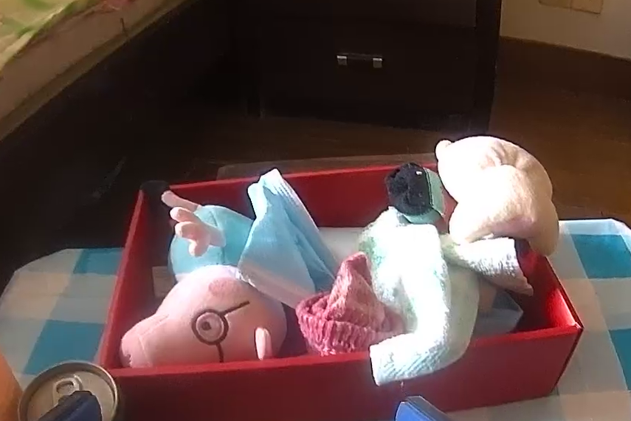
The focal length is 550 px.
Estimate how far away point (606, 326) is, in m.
0.355
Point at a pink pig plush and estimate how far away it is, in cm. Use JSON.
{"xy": [202, 329], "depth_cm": 31.4}
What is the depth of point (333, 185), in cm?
42.4
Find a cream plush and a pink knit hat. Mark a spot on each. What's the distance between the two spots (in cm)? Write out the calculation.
Cream plush: pixel (497, 193), depth ≈ 30.2 cm
Pink knit hat: pixel (346, 311), depth ≈ 29.7 cm
Gap in the image plane ≈ 11.7 cm
Depth gap = 30.2 − 29.7 = 0.5 cm
Total distance = √(gap in the image plane² + depth gap²) = √(11.7² + 0.5²) = 11.7 cm
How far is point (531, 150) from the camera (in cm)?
100.3
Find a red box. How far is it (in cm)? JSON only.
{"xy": [328, 392], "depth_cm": 30.9}
